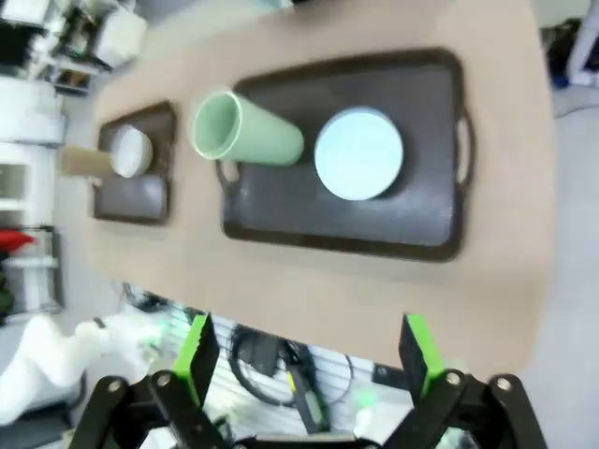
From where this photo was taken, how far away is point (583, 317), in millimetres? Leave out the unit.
906

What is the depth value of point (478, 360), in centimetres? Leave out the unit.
39.3

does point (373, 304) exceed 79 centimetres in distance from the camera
No.

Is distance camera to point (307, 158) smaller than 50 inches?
Yes.

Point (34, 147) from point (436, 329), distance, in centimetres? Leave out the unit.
427.3

